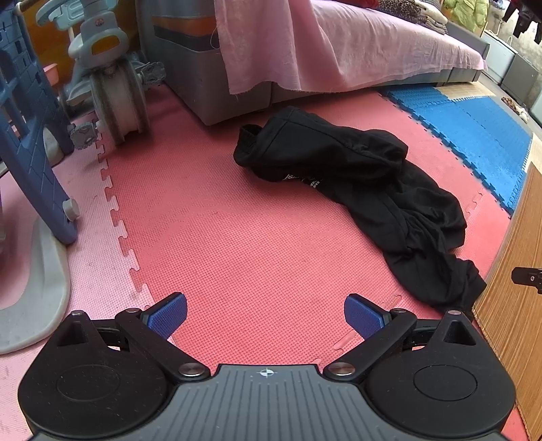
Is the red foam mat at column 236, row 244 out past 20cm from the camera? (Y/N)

Y

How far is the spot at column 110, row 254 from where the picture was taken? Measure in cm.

39.1cm

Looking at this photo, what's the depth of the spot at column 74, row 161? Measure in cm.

50.5cm

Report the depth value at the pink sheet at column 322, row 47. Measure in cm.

43.1cm

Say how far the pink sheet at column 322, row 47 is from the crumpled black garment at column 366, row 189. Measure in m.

0.327m

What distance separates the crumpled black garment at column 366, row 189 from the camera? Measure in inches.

17.8in

